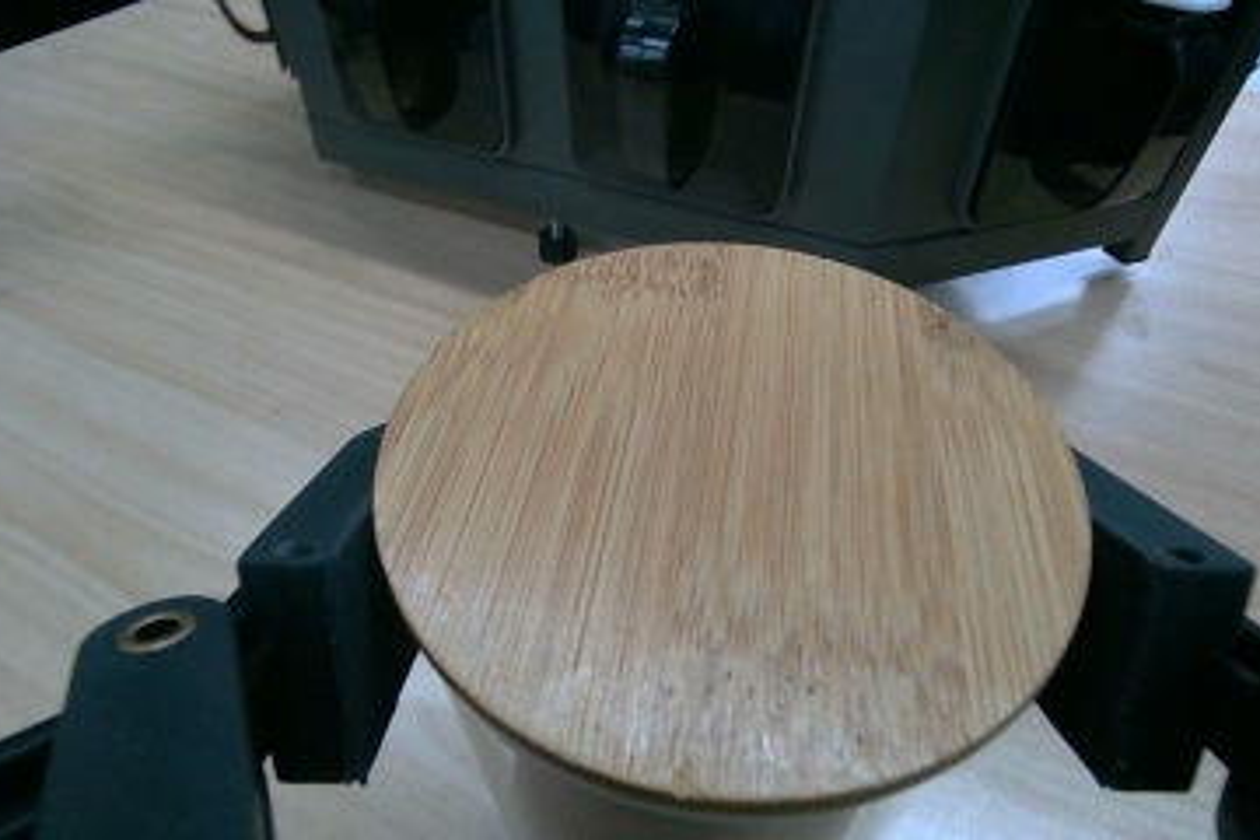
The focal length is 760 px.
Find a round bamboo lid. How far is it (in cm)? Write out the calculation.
Position in the image: (736, 512)
Opposite edges: (379, 526), (1086, 526)
Apparent size = 1086 − 379 = 707 px
Real size ≈ 6.5 cm
Depth = focal length × real size ÷ apparent size = 760 × 6.5 ÷ 707 = 7.0 cm
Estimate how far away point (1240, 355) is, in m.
0.28
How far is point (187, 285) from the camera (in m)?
0.31
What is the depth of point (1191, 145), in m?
0.27
